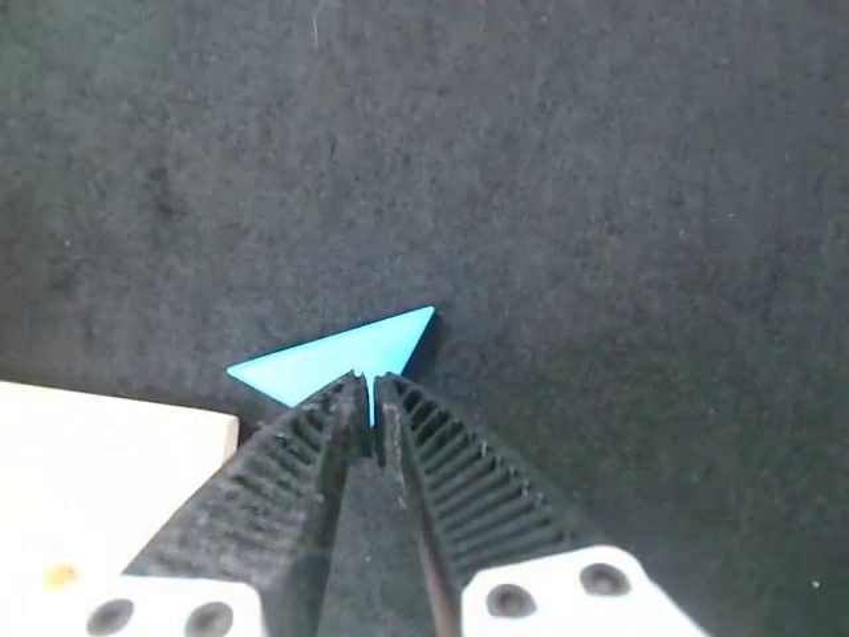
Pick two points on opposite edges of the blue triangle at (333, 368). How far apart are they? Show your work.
Actual size ≈ 4.2 cm
Edge pixels: (259, 392), (435, 337)
Size in pixels = sqrt((435 - 259)^2 + (392 - 337)^2) = 184 px
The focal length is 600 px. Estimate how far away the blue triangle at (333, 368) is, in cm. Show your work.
Depth = focal length * actual size / size in pixels = 600 * 4.2 / 184 = 13.7 cm
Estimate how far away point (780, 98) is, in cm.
13.7
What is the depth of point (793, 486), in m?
0.137
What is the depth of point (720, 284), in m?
0.137
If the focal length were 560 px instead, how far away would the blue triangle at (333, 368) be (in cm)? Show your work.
Depth = focal length * actual size / size in pixels = 560 * 4.2 / 184 = 12.8 cm
